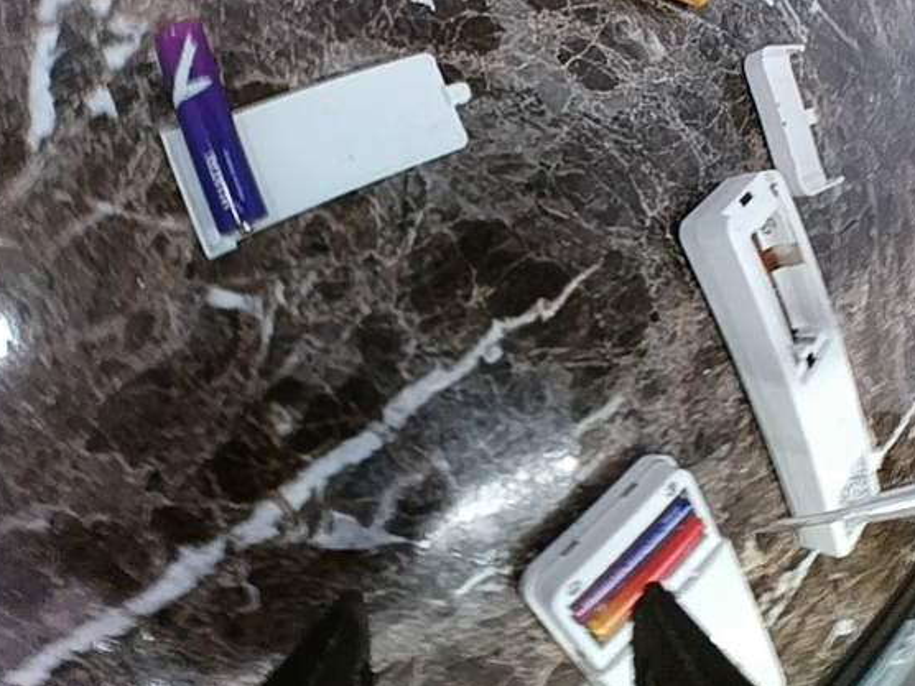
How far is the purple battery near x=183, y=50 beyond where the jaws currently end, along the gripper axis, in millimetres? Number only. 35
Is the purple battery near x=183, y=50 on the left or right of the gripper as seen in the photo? left
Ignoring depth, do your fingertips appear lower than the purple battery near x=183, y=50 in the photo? yes
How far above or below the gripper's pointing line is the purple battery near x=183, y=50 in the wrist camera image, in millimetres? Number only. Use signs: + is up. +97
